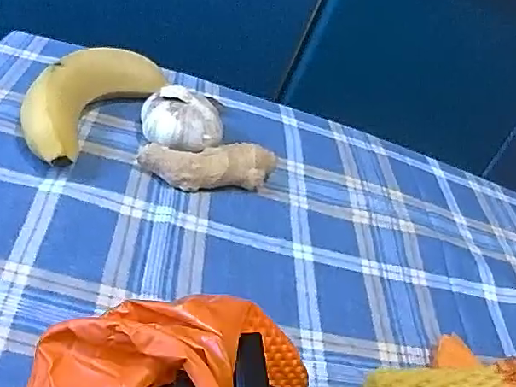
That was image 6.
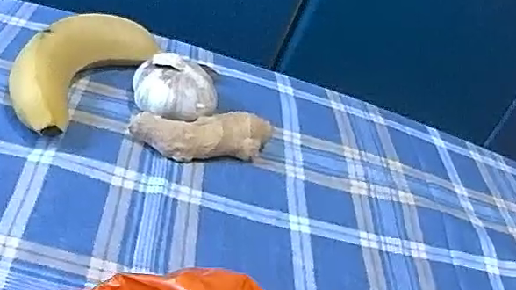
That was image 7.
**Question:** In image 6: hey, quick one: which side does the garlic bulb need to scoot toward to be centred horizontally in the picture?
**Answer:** right

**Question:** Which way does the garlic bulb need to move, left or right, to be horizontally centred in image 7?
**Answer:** right

